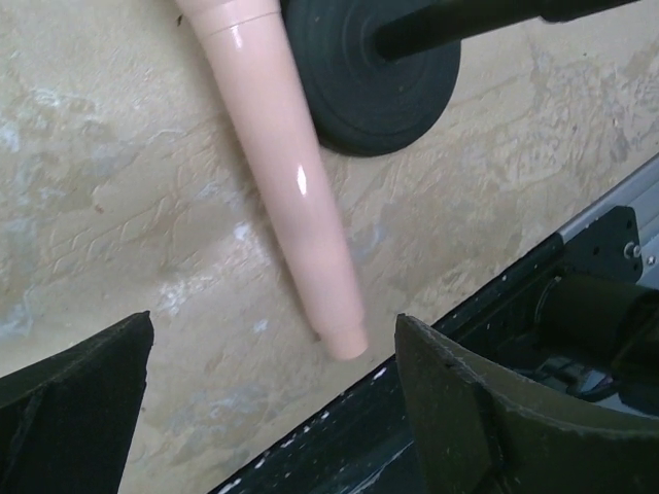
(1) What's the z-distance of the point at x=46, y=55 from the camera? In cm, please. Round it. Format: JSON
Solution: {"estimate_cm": 17}
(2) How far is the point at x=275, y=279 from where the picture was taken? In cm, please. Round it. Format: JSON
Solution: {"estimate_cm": 24}
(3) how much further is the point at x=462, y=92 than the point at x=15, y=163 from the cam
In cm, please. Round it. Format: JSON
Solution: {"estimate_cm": 10}
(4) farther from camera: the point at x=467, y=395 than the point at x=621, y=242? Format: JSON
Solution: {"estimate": false}
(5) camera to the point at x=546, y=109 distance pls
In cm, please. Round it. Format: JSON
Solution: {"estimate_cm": 31}
